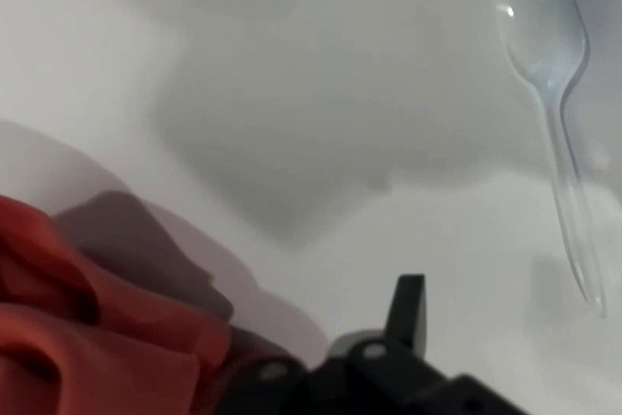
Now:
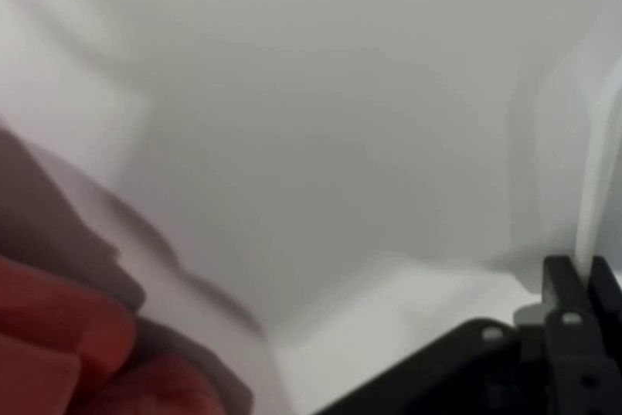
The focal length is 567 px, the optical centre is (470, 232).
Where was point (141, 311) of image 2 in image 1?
[232, 321]
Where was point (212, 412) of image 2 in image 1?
hidden
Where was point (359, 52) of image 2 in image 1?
[378, 118]
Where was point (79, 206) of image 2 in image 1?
[182, 246]
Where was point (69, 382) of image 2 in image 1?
[194, 373]
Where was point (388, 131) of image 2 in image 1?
[404, 174]
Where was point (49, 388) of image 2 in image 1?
[182, 378]
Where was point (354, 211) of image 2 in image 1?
[384, 234]
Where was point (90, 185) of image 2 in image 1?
[189, 230]
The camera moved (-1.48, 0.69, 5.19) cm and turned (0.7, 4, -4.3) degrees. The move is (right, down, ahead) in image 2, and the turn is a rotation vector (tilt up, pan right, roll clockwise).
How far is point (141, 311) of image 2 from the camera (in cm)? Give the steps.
Same point in image 1: (232, 321)
Lens distortion: small
Without the rotation = (232, 321) rotated by (-0.7, -4, 4.3) degrees = (177, 311)
Parallax in x = 177 - 141 = 36 px
Pixels from centre = 177 - 470 = -293 px
Depth = (focal length × move right - pixels from centre × move ahead) / parallax = (567 × (-1.48) - (-293) × 5.19) / 36 = (-839.16 - (-1520.67)) / 36 = 681.51 / 36 = 18.9 cm
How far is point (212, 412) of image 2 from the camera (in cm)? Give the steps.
Same point in image 1: hidden, so can't triangulate
Estimated depth ≈ 18.4 cm
